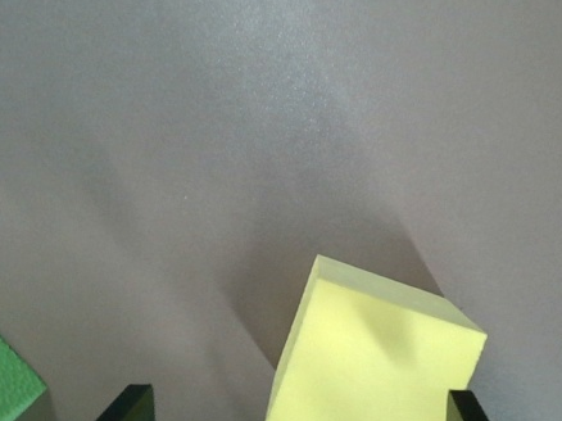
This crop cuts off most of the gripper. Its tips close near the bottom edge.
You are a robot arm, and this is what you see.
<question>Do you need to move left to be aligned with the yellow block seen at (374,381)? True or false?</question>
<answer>False.</answer>
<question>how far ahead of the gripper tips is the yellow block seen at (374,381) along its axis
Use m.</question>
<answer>0.011</answer>
